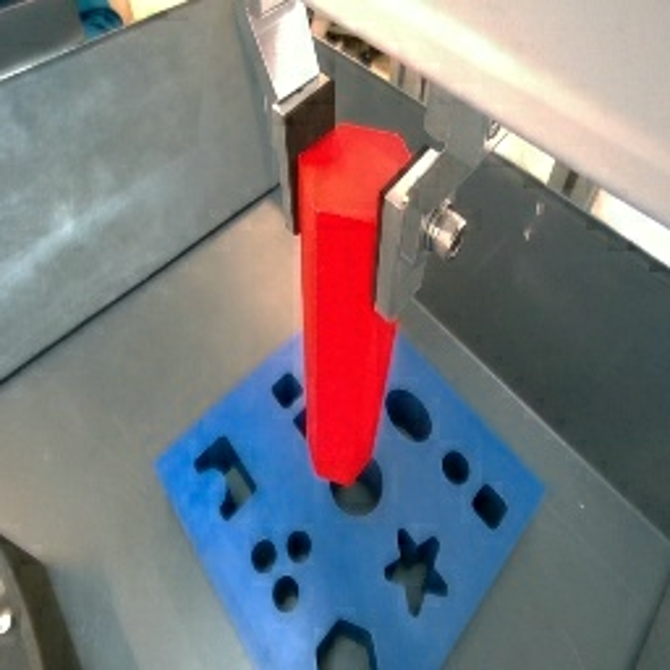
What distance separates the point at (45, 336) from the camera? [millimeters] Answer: 450 mm
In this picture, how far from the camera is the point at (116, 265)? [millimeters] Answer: 483 mm
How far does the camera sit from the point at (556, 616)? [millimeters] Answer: 328 mm
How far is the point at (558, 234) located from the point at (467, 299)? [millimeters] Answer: 112 mm
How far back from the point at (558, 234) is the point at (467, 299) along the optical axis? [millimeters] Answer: 99 mm
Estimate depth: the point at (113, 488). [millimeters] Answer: 379 mm
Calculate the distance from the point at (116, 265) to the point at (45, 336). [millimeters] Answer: 94 mm
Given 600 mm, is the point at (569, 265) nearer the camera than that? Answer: yes
